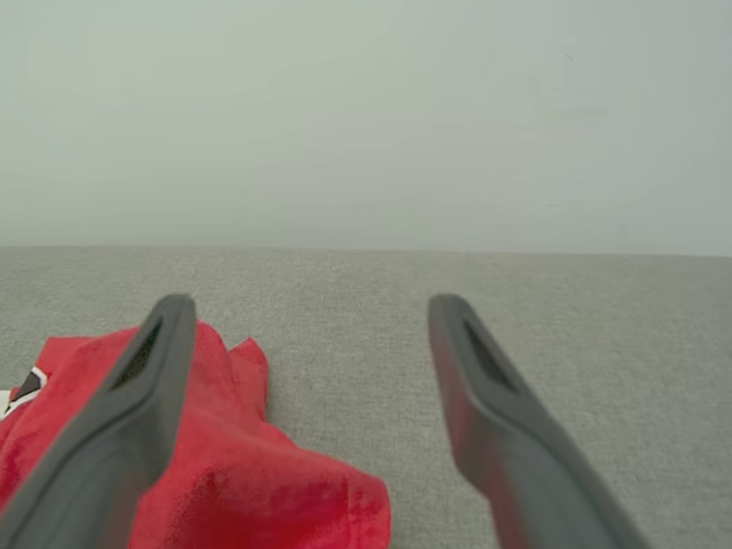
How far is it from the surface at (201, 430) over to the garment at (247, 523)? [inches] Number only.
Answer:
1.4
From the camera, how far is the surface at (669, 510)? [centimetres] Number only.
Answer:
26.9
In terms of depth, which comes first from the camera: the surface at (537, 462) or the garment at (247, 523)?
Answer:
surface at (537, 462)
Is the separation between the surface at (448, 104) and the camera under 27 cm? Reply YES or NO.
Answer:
NO
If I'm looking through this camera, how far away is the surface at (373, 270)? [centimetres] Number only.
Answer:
45.8
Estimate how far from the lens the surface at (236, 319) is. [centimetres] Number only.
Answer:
39.0
